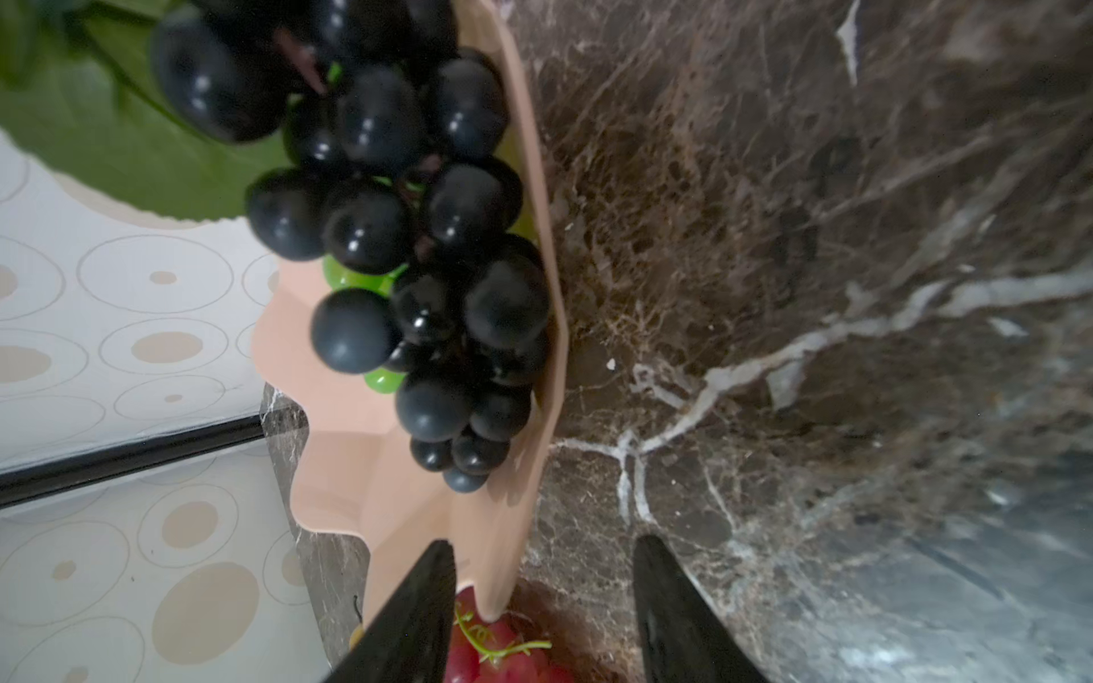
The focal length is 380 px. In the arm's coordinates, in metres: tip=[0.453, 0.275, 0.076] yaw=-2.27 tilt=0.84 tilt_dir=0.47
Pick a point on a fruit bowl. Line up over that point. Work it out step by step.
Fruit bowl: pixel (366, 494)
Where the gripper would land: (541, 556)
Gap right in the image ≈ -0.142 m
Gap up in the image ≈ -0.047 m (as if seen from straight overhead; perspective puts the point's pixel above the landing spot)
Image right, in the arm's axes = (cos(yaw), sin(yaw)) = (cos(-2.27), sin(-2.27)) = (-0.644, -0.765)
Image up, in the arm's axes = (-sin(yaw), cos(yaw)) = (0.765, -0.644)
Move = gap right × image right + gap up × image up = -0.142 × (-0.644, -0.765) + (-0.047) × (0.765, -0.644) = (0.055, 0.139) m
Target = tip + move = (0.453, 0.275) + (0.055, 0.139) = (0.508, 0.414) m
Length of the move = √(0.055² + 0.139²) = 0.149 m
Lined up before the move (within 0.02 m)? 0.149 ≥ 0.02, so no
